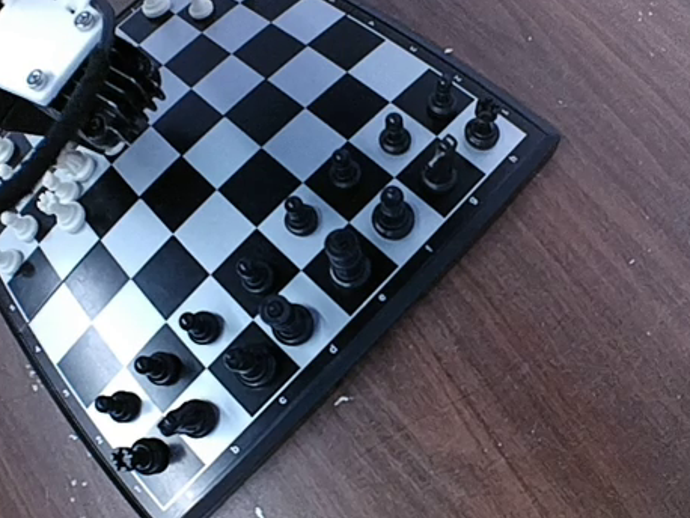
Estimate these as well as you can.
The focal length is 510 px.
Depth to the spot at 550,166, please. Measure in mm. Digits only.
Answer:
254
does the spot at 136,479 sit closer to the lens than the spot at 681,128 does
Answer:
Yes
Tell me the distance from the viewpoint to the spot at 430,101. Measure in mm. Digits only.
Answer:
249
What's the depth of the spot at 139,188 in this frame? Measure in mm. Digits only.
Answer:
260
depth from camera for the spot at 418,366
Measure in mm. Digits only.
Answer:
232
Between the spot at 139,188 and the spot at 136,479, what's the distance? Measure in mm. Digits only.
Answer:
150
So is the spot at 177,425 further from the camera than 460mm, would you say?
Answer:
No
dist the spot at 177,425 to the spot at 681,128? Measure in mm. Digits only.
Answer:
312
